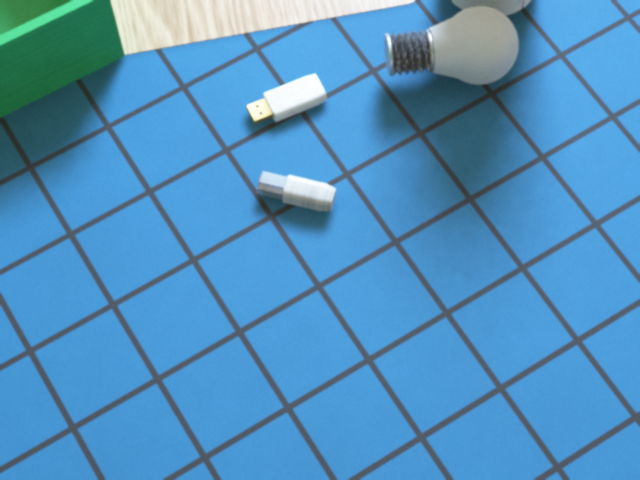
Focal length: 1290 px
Work out how far the bulb at column 457, row 47 is from the camera's viewpoint. Use meters. Tell me briefly.
Around 0.741 metres.
what depth is the spot at column 319, row 92 at
Use meters. Tell me briefly.
I'd estimate 0.762 metres.
What's the depth of the plug at column 288, row 100 in this frame, in meters? Tell me briefly.
I'd estimate 0.759 metres.
Please tell me the depth of the spot at column 146, row 152 as seen from the camera. Use meters. Tell me briefly.
0.756 metres, roughly.
how far away is the spot at column 540, row 16 from the spot at column 13, row 62
Use meters. Tell me briefly.
My estimate is 0.317 metres.
